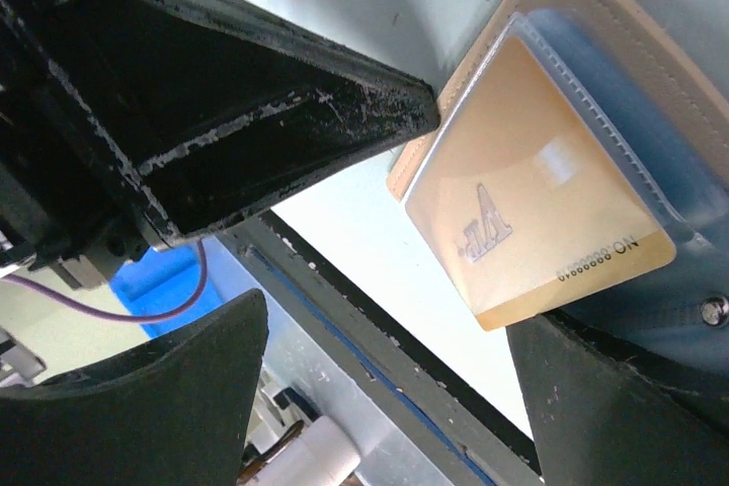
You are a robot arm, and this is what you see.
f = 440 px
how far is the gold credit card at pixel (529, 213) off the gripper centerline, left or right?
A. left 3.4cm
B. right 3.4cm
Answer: B
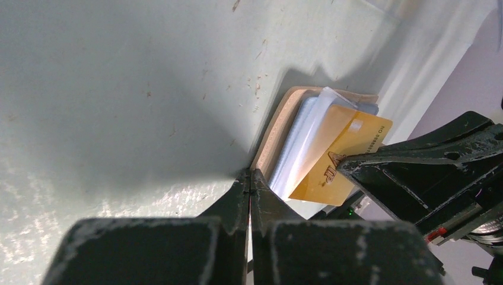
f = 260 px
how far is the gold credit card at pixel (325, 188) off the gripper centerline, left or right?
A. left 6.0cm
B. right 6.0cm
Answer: B
